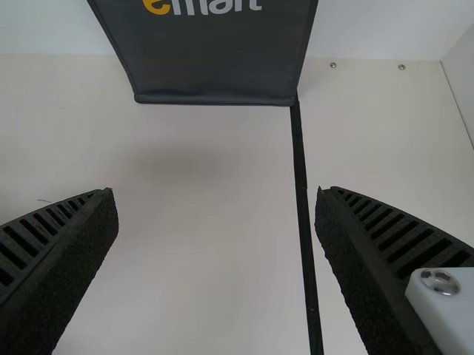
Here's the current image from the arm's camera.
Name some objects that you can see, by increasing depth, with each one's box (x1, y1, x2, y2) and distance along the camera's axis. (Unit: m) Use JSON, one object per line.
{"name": "black strap", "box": [290, 98, 324, 355], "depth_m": 0.389}
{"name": "black emart bag", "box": [88, 0, 317, 106], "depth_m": 0.433}

